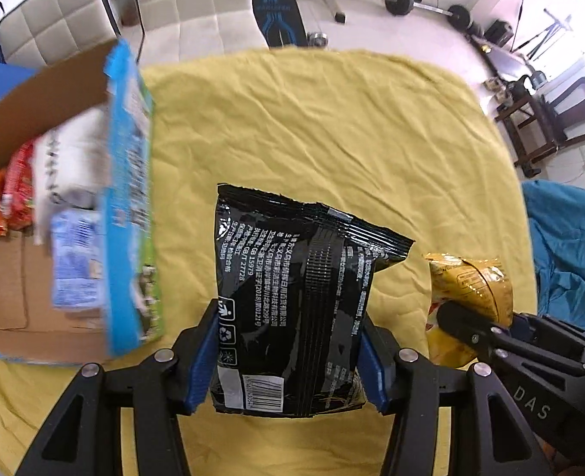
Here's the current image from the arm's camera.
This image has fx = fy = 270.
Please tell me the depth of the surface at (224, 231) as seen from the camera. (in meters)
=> Approximately 0.095 m.
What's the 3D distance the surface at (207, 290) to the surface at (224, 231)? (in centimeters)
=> Approximately 13.6 cm.
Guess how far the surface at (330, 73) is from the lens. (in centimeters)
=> Approximately 27.1 cm.
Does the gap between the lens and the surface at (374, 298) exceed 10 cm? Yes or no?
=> Yes.
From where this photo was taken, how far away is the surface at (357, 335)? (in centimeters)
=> Approximately 9.5 cm.
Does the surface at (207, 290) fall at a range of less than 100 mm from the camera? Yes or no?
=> No.
